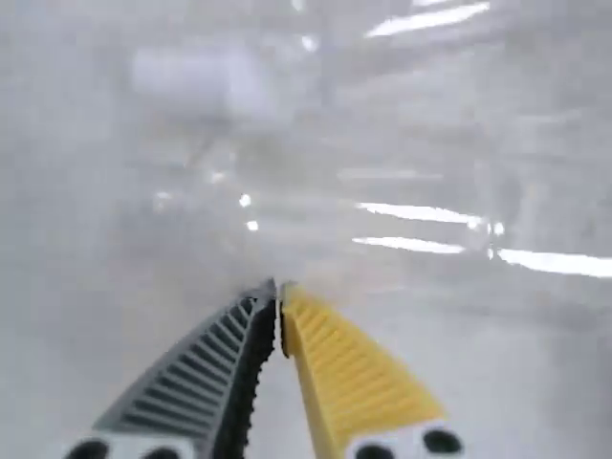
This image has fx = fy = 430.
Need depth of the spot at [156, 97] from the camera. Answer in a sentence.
Measured from the camera, the spot at [156, 97] is 12.6 cm away.
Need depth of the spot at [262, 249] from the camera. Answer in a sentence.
Measured from the camera, the spot at [262, 249] is 13.7 cm away.
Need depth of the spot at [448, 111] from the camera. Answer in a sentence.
Measured from the camera, the spot at [448, 111] is 12.8 cm away.
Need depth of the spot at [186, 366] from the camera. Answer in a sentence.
Measured from the camera, the spot at [186, 366] is 9.4 cm away.
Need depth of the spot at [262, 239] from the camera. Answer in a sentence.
Measured from the camera, the spot at [262, 239] is 13.6 cm away.
